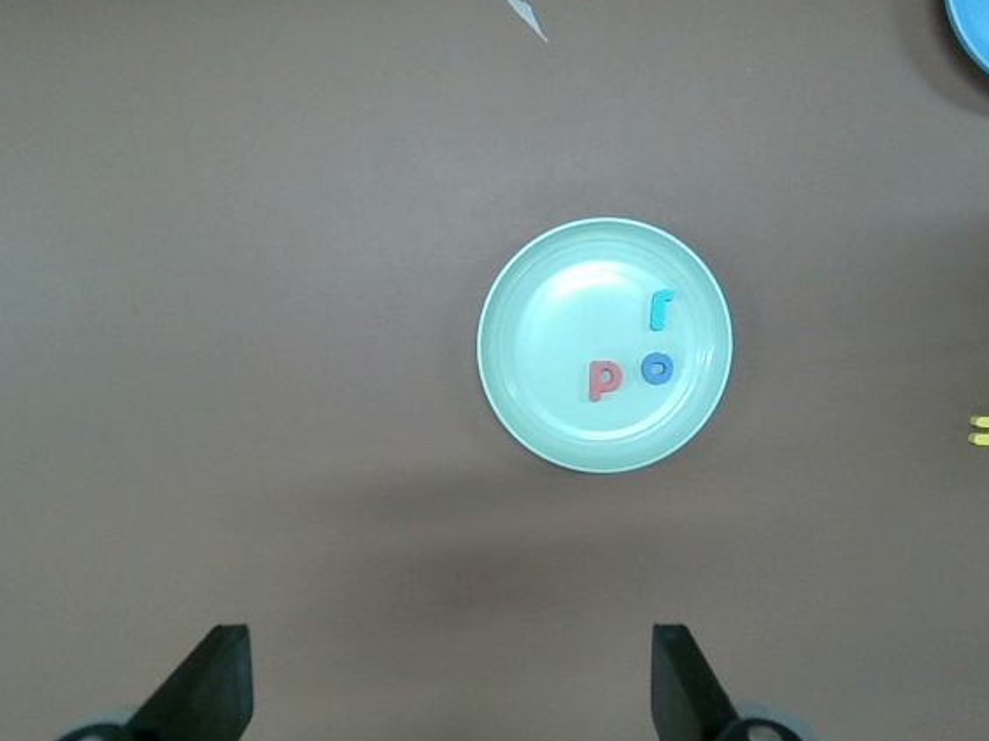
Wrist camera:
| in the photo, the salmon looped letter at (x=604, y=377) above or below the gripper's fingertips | above |
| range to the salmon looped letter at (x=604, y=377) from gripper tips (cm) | 40.1 |
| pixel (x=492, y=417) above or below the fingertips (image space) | above |
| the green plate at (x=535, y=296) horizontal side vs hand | right |
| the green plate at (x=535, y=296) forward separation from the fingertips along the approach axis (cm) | 38.7 |
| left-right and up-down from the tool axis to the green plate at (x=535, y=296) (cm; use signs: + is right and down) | 4.1, -9.7 |
